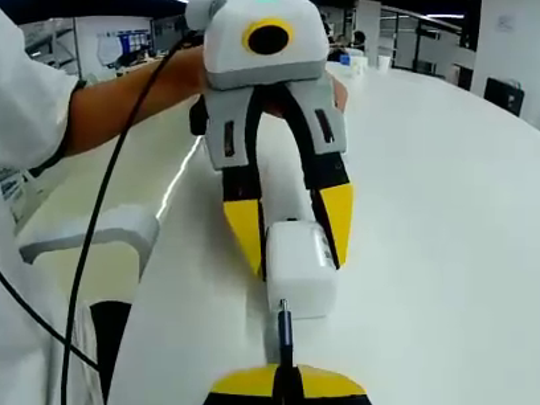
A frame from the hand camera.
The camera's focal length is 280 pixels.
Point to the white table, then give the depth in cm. (483, 254), 18 centimetres
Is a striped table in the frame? nope
